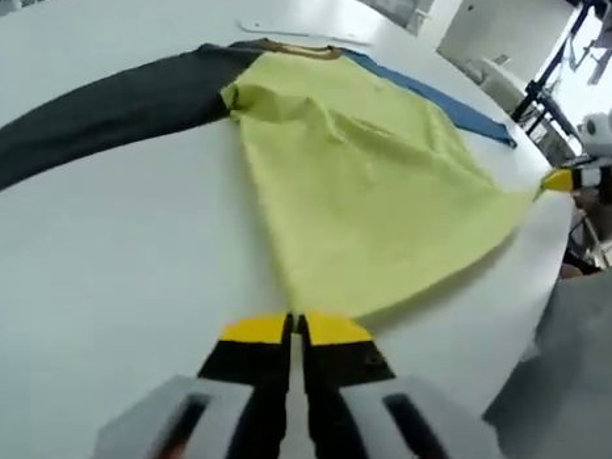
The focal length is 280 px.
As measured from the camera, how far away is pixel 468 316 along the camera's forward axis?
0.199 m

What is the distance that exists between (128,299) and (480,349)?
0.261m

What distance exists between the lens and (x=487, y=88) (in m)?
1.957

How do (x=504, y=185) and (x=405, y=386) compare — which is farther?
(x=504, y=185)

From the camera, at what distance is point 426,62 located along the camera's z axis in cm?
57.9

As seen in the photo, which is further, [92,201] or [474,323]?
[474,323]

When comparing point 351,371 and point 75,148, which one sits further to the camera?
point 75,148

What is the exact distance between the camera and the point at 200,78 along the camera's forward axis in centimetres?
25.2

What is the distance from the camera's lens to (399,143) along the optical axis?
253mm

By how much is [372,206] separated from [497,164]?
1.081 feet

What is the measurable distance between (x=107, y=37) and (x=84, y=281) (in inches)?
15.63

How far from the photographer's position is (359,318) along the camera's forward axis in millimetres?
153

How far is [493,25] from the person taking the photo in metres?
2.860

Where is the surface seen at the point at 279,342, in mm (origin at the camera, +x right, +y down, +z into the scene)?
(-9, 41, 94)

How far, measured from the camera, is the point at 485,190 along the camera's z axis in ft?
0.905

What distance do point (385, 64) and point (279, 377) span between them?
0.542m

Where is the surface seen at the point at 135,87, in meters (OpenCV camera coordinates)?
(-0.177, -0.143, 0.219)

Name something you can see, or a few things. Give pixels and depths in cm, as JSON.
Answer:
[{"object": "white table", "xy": [59, 269], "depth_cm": 12.1}, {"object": "thin pale strip", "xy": [289, 25], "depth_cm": 43.5}]
